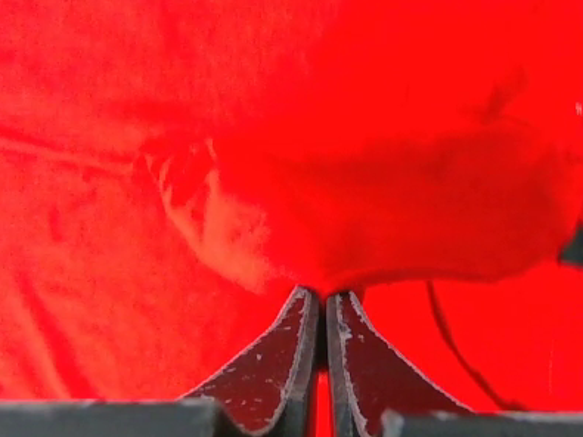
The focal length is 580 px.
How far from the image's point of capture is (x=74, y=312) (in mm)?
336

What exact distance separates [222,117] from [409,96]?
9.0cm

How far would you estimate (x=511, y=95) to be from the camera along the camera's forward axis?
213mm

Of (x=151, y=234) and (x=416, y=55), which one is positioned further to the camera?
(x=151, y=234)

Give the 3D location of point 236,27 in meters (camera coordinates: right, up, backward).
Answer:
(-0.024, 0.087, -0.264)

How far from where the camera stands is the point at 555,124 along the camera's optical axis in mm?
200

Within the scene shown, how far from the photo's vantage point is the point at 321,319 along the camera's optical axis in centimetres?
11.9

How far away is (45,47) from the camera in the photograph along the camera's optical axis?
31.5cm

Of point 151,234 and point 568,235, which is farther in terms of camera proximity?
point 151,234

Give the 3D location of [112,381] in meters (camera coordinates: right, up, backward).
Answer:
(-0.099, -0.091, -0.330)

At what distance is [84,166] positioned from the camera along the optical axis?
1.033ft

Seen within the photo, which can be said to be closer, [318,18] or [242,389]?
[242,389]

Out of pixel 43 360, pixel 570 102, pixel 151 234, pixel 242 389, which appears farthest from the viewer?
pixel 43 360

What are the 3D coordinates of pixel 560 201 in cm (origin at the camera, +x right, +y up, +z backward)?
(9.2, 0.6, -19.0)

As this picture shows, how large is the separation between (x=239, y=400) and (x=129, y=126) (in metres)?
0.243

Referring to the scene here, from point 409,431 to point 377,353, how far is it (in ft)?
0.206

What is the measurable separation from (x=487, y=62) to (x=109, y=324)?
9.34 inches

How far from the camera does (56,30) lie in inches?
12.21

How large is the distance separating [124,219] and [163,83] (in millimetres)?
75

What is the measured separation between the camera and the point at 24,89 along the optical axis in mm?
326

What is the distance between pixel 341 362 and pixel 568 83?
0.511ft

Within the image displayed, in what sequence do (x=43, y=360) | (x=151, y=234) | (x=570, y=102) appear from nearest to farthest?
(x=570, y=102) < (x=151, y=234) < (x=43, y=360)

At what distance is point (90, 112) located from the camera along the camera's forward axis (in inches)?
12.10
